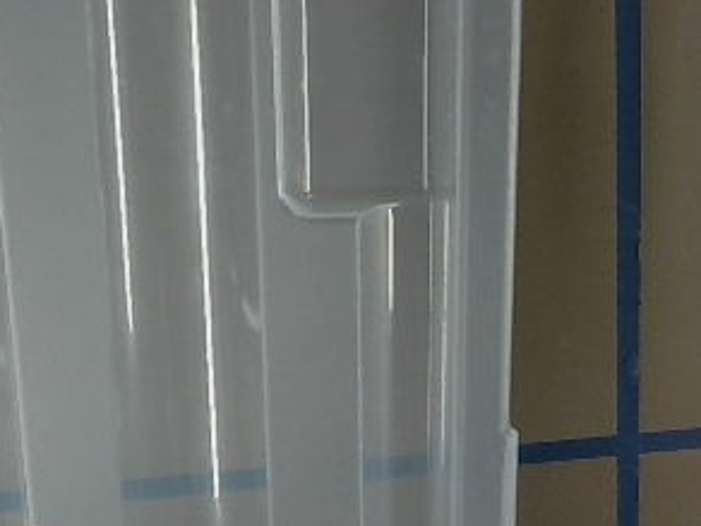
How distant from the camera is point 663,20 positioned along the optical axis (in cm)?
44.0

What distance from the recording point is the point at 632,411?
501 mm

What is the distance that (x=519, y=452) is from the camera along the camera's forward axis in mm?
506

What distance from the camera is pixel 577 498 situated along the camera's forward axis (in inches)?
20.27

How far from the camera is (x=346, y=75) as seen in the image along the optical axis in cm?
43.2

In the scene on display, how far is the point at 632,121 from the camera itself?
45.3cm

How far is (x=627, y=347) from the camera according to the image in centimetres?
49.0

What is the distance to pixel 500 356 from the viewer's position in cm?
26.4

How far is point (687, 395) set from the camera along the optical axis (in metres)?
0.50
